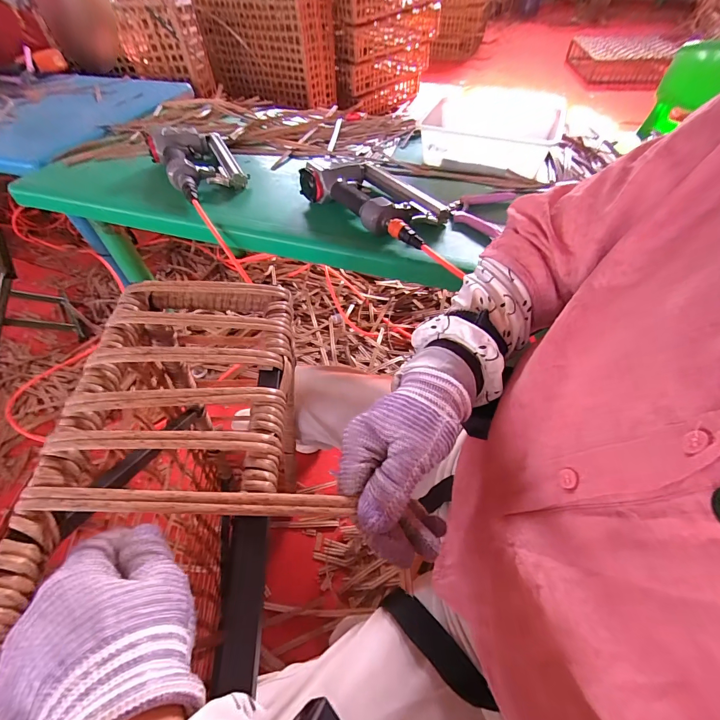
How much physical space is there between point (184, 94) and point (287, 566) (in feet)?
4.385

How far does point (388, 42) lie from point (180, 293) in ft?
7.689

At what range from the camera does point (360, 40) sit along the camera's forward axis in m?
1.750

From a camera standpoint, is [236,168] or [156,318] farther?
[236,168]

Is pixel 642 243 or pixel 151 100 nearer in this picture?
pixel 642 243

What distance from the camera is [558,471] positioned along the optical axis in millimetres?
192

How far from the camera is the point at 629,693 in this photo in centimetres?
12.4

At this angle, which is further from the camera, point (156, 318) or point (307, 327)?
point (307, 327)

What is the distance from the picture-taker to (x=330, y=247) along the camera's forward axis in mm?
585

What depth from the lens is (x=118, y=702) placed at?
11.9 cm

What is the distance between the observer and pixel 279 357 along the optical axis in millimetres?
265

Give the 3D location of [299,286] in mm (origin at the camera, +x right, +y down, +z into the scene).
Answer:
(-219, -265, 1269)

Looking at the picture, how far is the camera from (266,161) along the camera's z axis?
2.594 feet

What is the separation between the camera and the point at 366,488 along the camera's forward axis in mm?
200

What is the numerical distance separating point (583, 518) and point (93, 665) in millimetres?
217

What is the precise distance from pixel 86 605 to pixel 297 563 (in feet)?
2.216

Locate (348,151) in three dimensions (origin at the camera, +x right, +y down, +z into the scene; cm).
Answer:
(-2.5, -47.9, 80.8)

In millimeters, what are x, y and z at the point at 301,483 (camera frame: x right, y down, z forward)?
(-140, 293, 837)

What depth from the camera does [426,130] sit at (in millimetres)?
689

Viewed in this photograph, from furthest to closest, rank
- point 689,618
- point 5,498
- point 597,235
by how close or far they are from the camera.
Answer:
point 5,498 > point 597,235 > point 689,618

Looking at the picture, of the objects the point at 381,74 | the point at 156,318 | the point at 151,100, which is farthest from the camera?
the point at 381,74

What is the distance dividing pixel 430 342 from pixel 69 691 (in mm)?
253

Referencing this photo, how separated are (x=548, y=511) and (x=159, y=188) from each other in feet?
2.747
